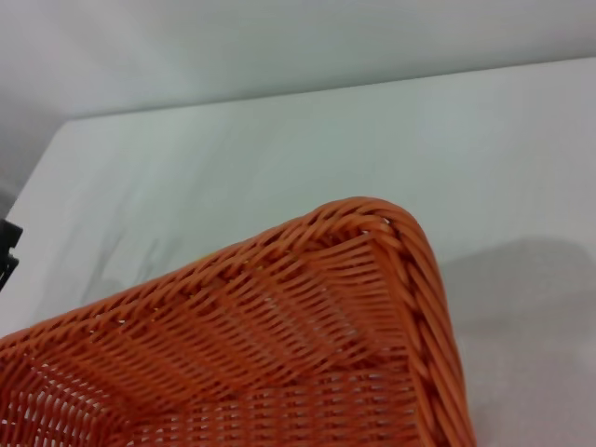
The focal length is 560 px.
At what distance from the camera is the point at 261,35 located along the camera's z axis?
446 mm

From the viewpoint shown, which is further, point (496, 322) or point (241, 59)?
point (241, 59)

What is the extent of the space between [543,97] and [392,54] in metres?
0.114

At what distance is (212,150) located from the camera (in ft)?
1.857

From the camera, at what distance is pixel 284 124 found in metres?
0.512

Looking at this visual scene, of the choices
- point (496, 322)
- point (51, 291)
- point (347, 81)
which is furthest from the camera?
point (51, 291)

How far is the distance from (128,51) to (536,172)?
380 millimetres

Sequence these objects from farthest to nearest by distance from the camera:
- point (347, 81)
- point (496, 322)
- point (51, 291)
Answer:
point (51, 291)
point (347, 81)
point (496, 322)

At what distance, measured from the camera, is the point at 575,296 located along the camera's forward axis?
290mm

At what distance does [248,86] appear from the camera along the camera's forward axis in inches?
20.44

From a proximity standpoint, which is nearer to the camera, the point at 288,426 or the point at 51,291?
the point at 288,426

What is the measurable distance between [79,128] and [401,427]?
65.7 cm

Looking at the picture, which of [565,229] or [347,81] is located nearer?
[565,229]

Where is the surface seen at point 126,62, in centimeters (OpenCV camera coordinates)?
(-17.2, -15.7, 55.0)

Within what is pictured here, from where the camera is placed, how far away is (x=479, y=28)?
1.223 ft

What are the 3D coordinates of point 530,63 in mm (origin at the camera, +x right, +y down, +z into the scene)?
(154, -110, 388)

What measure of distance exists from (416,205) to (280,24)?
0.173 meters

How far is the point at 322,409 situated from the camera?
12.92 inches

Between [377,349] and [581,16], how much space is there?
0.763 ft

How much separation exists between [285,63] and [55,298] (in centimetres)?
36.1

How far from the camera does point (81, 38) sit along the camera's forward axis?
1.755ft

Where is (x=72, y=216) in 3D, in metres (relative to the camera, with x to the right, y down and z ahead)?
(-0.279, -0.010, 0.683)

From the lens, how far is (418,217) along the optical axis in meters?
0.375
